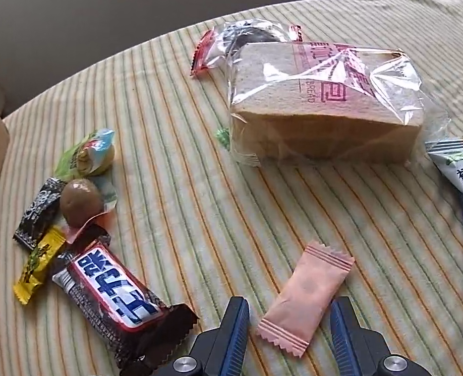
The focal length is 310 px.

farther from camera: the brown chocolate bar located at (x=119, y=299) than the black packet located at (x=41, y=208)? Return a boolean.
False
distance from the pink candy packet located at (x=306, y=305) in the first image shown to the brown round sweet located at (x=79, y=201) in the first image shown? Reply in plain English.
I get 13.0 cm.
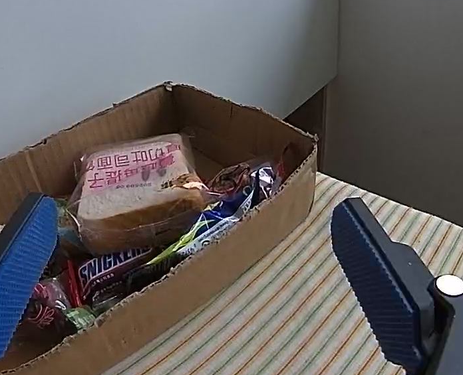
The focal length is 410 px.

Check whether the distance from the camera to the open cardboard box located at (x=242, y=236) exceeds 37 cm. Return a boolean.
False
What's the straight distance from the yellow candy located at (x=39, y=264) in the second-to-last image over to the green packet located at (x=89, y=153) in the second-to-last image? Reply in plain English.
Just about 6.9 cm.
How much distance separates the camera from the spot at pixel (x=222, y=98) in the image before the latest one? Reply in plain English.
About 20.8 cm.
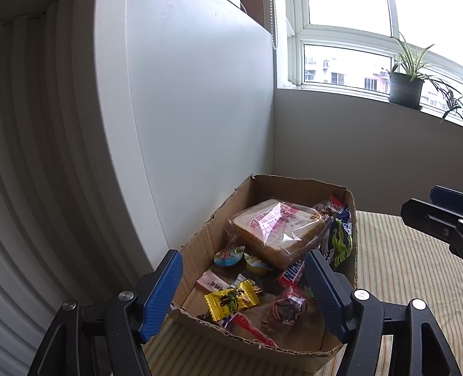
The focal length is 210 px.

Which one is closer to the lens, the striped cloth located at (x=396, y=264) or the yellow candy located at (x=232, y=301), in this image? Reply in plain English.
I'd say the yellow candy.
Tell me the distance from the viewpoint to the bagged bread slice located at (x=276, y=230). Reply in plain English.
That's 24.3 cm.
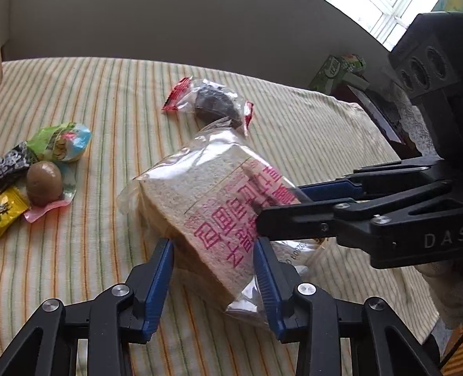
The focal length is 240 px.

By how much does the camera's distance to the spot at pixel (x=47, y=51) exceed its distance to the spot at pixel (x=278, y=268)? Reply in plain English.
My estimate is 35.3 cm.
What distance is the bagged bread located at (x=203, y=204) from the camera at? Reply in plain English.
Looks like 12.4 cm.
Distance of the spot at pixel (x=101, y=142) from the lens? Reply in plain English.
The camera is 16.2 cm from the spot at pixel (x=101, y=142).
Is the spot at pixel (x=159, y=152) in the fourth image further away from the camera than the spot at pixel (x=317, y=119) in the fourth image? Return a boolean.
False
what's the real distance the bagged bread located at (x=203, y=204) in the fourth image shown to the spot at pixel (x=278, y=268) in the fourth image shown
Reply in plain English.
Estimated: 5.1 cm.
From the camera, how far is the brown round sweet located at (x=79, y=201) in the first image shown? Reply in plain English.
Close to 15.9 cm.
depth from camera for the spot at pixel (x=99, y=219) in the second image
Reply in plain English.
Somewhere near 24.1 cm.
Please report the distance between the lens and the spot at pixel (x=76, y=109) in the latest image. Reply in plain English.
16.7 cm, roughly.
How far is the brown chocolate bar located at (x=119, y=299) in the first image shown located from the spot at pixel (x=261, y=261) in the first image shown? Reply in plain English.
Roughly 6.4 cm.
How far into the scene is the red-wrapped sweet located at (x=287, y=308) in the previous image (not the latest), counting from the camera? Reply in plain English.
I'd say 16.0 cm.
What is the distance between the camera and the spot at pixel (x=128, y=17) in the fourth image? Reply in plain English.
Close to 48.4 cm.
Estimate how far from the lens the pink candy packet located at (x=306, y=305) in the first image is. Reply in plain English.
Maybe 11.8 cm.
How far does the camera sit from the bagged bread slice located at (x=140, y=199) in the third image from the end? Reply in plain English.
Maybe 25.0 cm.
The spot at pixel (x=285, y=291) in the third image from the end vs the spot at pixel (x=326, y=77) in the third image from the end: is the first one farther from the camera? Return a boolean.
False
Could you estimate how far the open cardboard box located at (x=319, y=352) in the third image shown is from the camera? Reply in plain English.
About 10.2 cm.
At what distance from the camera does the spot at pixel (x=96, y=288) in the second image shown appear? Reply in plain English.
About 23.8 cm.
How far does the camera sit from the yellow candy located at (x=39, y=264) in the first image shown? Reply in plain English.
14.5 cm.
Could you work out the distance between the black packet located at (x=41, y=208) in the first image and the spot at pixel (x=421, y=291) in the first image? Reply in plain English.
Somewhere around 21.3 cm.
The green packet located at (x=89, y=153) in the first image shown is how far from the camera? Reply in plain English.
About 17.1 cm.
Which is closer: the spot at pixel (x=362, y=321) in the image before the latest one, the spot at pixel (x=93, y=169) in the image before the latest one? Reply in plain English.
Closer: the spot at pixel (x=362, y=321) in the image before the latest one
